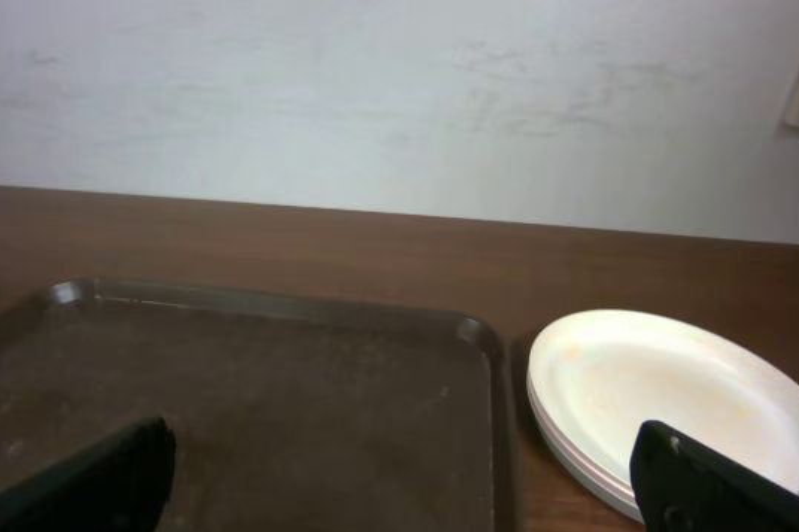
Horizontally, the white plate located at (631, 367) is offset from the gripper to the right.
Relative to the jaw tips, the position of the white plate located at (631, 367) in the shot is higher.
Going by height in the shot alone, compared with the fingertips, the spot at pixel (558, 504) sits lower.
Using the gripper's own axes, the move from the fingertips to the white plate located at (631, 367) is 174 millimeters to the right, 150 millimeters down and 230 millimeters forward.
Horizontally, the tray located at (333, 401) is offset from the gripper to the left.
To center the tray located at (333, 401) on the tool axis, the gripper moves 48 millimeters to the left and 156 millimeters down.
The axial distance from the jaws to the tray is 197 millimeters.
